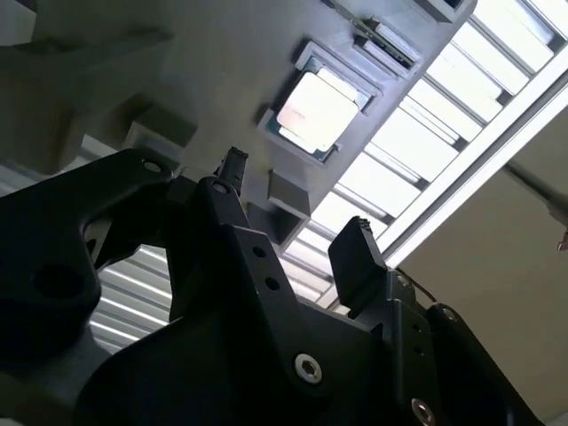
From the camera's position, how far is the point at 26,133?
4.01 inches

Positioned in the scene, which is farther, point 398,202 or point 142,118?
point 398,202

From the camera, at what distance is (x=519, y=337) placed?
1.597 meters

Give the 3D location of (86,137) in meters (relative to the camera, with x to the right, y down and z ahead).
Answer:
(-0.142, -0.054, 0.251)

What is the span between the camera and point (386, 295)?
0.107 meters

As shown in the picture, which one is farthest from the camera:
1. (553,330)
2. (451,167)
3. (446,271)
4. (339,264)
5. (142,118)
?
(553,330)

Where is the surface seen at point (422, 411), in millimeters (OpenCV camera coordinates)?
(27, 38, 67)

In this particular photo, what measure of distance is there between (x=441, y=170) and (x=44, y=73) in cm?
25.6

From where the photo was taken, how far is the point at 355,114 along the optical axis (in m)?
0.237

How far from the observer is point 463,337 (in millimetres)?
101

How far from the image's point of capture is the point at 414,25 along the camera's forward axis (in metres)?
0.209

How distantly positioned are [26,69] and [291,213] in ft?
0.606

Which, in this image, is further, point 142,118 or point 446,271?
point 446,271

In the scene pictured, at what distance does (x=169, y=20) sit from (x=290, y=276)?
0.223 metres

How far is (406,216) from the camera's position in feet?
0.957

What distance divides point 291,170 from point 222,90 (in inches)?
2.91

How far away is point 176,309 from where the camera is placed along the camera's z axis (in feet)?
0.299

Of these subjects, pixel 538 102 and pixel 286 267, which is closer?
pixel 538 102

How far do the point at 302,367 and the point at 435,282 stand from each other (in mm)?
1500

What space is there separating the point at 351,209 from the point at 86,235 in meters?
0.235

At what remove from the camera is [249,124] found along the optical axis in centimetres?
24.2

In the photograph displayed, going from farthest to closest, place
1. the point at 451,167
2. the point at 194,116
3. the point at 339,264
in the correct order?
the point at 451,167 > the point at 194,116 > the point at 339,264

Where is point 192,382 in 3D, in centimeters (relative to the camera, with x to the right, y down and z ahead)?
(-1.6, 2.9, 6.0)
